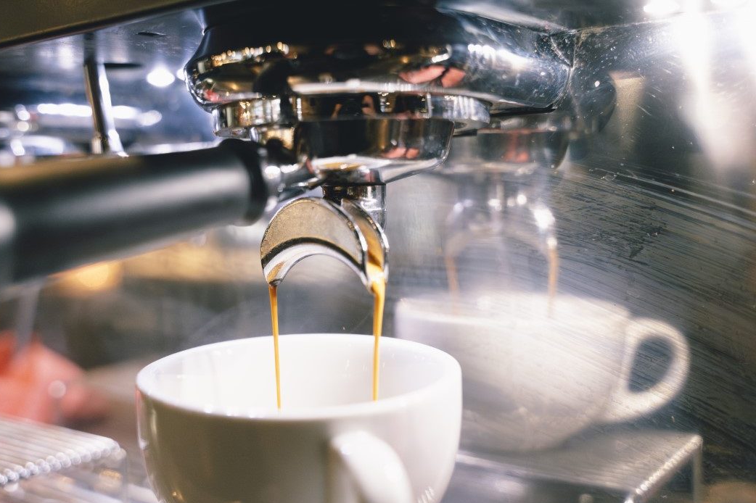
Figure out the length of the cup rim at column 310, row 411. -> 3.7 in
